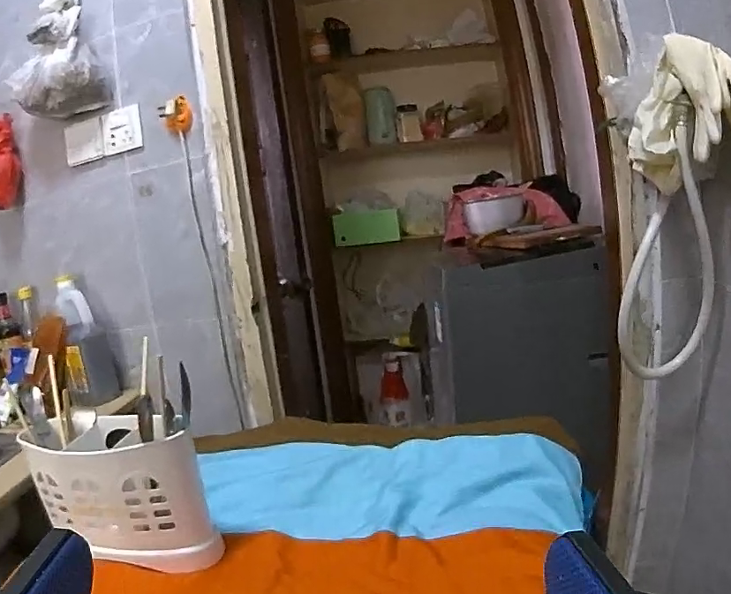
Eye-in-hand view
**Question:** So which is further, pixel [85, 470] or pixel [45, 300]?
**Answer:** pixel [45, 300]

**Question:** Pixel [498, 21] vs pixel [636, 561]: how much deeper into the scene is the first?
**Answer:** about 39 in

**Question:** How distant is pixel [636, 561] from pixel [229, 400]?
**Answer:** about 36 in

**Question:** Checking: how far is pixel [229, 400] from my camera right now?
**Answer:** about 39 in

